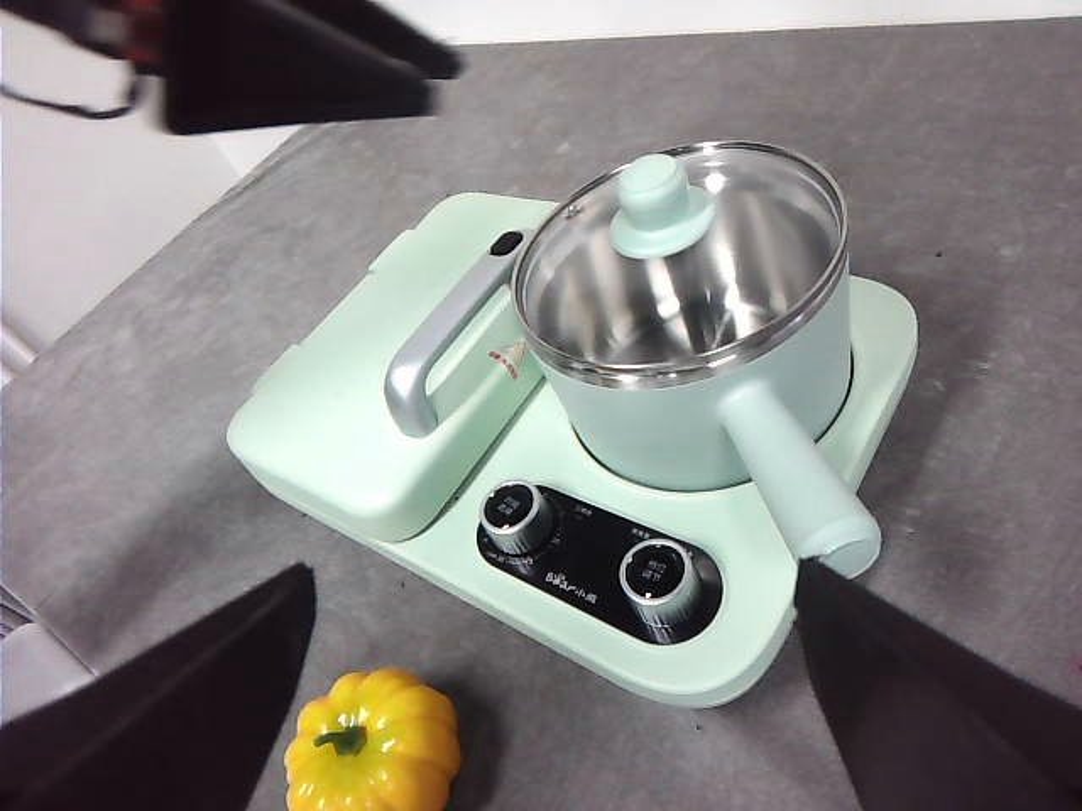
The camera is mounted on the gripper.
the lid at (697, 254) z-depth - 36.2 cm
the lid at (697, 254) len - 15.2 cm
